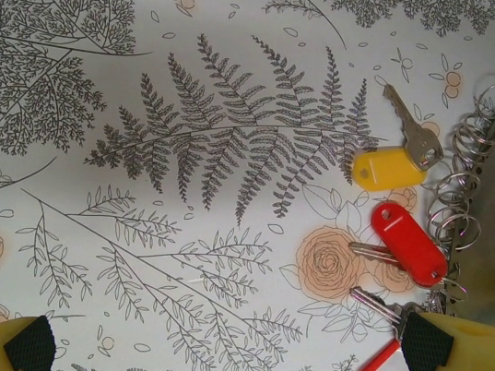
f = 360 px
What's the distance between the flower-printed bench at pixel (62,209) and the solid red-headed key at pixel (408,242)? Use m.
About 0.179 meters, straight-line.
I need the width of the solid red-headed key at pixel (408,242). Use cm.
Maybe 2.2 centimeters.
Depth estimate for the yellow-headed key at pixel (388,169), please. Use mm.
Roughly 195 millimeters.
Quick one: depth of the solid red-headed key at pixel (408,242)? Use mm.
190 millimeters or so.
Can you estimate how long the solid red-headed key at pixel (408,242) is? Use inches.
close to 2.0 inches
